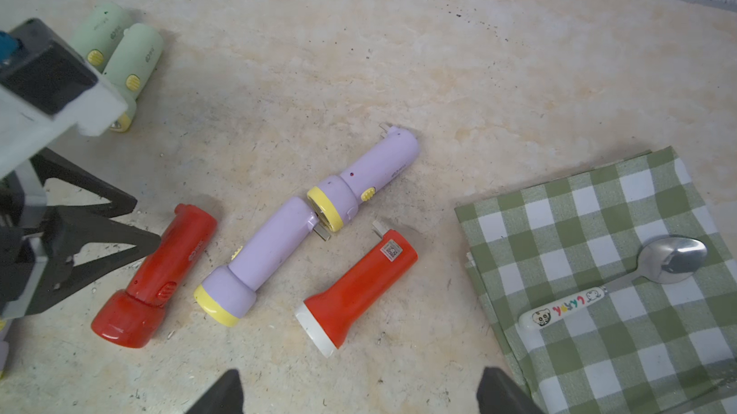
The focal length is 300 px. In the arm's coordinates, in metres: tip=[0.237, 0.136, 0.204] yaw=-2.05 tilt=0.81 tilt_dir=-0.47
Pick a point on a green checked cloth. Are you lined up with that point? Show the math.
Green checked cloth: pixel (642, 352)
Where the gripper would land if lowered vertically: (369, 340)
Offset right in the picture ≈ 0.231 m
Offset up in the picture ≈ -0.006 m
Picture right, in the arm's axes = (cos(yaw), sin(yaw)) = (cos(-2.05), sin(-2.05)) = (-0.461, -0.887)
Picture up, in the arm's axes = (-sin(yaw), cos(yaw)) = (0.887, -0.461)
Move = offset right × picture right + offset up × picture up = 0.231 × (-0.461, -0.887) + (-0.006) × (0.887, -0.461) = (-0.112, -0.202) m
New position = tip + move = (0.237, 0.136) + (-0.112, -0.202) = (0.125, -0.066) m
Distance to move = √((-0.112)² + (-0.202)²) = 0.231 m
Lined up (within 0.02 m)? 0.231 ≥ 0.02, so no
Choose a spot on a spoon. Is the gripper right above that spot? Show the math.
Spoon: pixel (669, 257)
Where the gripper would land if lowered vertically: (369, 340)
Offset right in the picture ≈ 0.257 m
Offset up in the picture ≈ 0.066 m
Picture right, in the arm's axes = (cos(yaw), sin(yaw)) = (cos(-2.05), sin(-2.05)) = (-0.461, -0.887)
Picture up, in the arm's axes = (-sin(yaw), cos(yaw)) = (0.887, -0.461)
Move = offset right × picture right + offset up × picture up = 0.257 × (-0.461, -0.887) + 0.066 × (0.887, -0.461) = (-0.060, -0.258) m
New position = tip + move = (0.237, 0.136) + (-0.060, -0.258) = (0.177, -0.122) m
Distance to move = √((-0.060)² + (-0.258)²) = 0.265 m
Lined up (within 0.02 m)? 0.265 ≥ 0.02, so no
